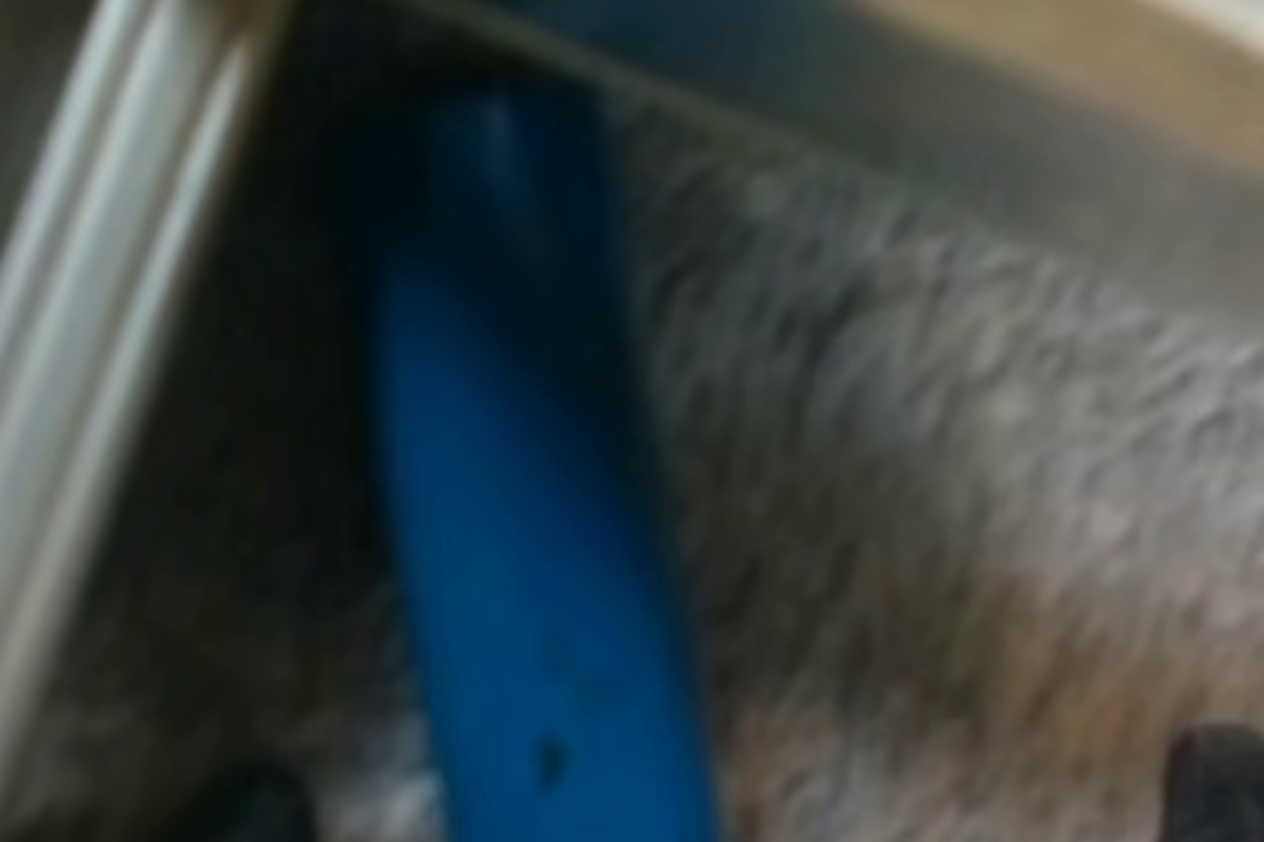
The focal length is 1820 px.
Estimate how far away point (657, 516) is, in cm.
11.6
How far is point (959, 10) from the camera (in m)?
0.077
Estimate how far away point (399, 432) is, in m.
0.110
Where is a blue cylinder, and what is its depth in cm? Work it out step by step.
Position in the image: (534, 675)
Edge pixels: (398, 578), (659, 535)
Span in pixels = √((659 − 398)² + (578 − 535)²) = 265 px
Physical span ≈ 1.6 cm
Distance from the camera = focal length × physical span ÷ span in pixels = 1820 × 1.6 ÷ 265 = 11.0 cm
